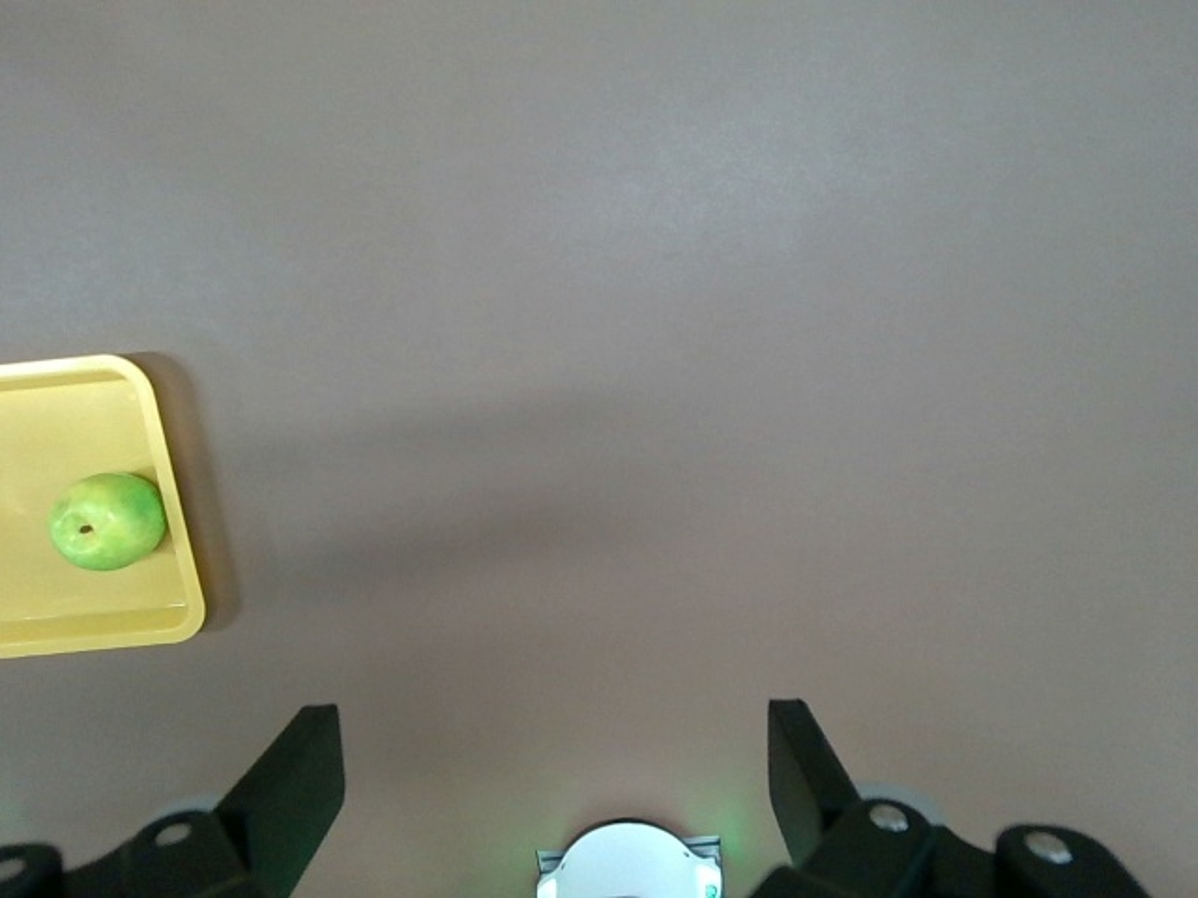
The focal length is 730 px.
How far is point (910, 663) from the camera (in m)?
0.675
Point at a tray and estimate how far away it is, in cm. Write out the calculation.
Location: (77, 416)
Edge pixels: (78, 357), (103, 648)
Size in pixels = sqrt((103 - 78)^2 + (648 - 357)^2) = 292 px
Real size ≈ 26.7 cm
Distance = focal length * real size / size in pixels = 730 * 26.7 / 292 = 66.8 cm
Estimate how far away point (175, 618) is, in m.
0.660
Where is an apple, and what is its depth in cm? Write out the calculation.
Location: (109, 519)
Edge pixels: (107, 474), (107, 569)
Size in pixels = 569 - 474 = 95 px
Real size ≈ 8.0 cm
Distance = focal length * real size / size in pixels = 730 * 8.0 / 95 = 61.5 cm
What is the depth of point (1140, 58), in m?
0.553
